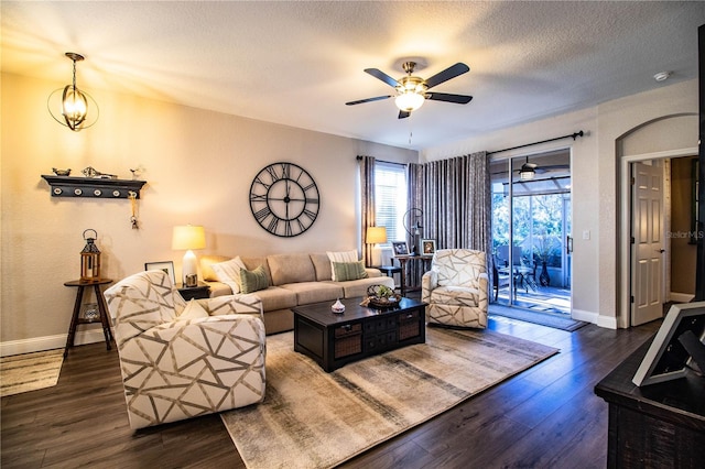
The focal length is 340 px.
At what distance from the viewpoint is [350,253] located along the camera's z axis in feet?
17.7

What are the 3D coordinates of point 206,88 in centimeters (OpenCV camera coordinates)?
(-163, -163, 379)

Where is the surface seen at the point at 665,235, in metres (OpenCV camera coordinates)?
(5.07, 0.01, 5.50)

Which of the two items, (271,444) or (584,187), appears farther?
(584,187)

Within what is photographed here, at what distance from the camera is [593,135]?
4.48 metres

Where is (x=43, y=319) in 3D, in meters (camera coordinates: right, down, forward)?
(-3.31, 0.91, 3.64)

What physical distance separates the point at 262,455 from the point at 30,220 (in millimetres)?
3577

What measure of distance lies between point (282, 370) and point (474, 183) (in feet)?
14.0

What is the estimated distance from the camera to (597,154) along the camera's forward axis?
4.41 metres

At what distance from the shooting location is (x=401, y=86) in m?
3.09

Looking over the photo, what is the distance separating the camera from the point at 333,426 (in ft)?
7.20

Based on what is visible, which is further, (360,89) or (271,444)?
(360,89)

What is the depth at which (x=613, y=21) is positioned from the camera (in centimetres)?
258

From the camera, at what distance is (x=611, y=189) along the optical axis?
4289 millimetres

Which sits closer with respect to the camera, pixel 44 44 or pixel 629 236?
pixel 44 44

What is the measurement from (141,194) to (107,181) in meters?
0.36

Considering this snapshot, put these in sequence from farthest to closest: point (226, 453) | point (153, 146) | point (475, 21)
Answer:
point (153, 146)
point (475, 21)
point (226, 453)

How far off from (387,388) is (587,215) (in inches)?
146

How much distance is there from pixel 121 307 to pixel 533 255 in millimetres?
7148

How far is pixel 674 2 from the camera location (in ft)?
7.76

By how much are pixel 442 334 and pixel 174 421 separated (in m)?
2.86

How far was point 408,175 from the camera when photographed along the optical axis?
662cm

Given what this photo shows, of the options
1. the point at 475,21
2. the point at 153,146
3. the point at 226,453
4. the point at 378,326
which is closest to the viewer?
the point at 226,453
